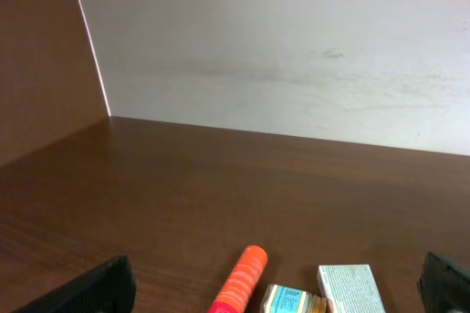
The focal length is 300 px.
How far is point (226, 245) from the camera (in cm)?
35.0
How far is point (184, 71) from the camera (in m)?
0.628
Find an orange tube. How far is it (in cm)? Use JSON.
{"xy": [227, 309], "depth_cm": 24.4}
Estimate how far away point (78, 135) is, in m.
0.620
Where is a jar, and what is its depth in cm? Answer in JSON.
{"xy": [292, 308], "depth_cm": 23.8}
